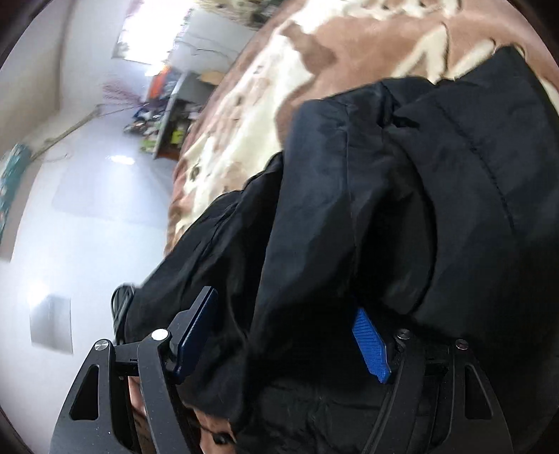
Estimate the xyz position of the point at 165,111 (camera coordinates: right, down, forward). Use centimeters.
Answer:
(-85.7, -87.8, 131.4)

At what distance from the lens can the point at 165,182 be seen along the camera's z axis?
169.8 centimetres

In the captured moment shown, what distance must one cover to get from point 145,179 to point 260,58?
153.4 centimetres

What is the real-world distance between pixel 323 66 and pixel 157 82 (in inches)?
67.67

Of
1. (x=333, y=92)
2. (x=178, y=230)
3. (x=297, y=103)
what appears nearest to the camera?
(x=333, y=92)

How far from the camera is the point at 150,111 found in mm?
1538

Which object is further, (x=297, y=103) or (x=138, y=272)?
(x=138, y=272)

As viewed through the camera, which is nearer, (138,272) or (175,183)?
(175,183)

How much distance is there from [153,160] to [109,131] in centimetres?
62.1

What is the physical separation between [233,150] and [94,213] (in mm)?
1497

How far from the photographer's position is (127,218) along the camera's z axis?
1.40 metres

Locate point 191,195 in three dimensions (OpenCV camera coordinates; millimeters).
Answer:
(-324, -119, 758)

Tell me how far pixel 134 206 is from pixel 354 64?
1.77 meters

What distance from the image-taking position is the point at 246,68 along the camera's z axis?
638mm

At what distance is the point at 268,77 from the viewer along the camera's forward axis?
0.43 meters

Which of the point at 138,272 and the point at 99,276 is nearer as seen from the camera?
the point at 99,276

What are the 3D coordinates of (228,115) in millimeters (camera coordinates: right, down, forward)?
(-165, -362, 624)

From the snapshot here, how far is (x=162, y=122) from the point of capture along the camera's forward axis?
1.43 metres

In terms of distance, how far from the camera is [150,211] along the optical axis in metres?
1.54

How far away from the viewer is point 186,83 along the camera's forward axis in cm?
132.1

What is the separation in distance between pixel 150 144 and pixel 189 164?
1172 millimetres

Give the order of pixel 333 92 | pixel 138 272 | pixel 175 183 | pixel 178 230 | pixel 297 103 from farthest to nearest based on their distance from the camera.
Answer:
pixel 138 272
pixel 175 183
pixel 178 230
pixel 297 103
pixel 333 92

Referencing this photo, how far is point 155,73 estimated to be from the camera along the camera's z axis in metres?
1.20
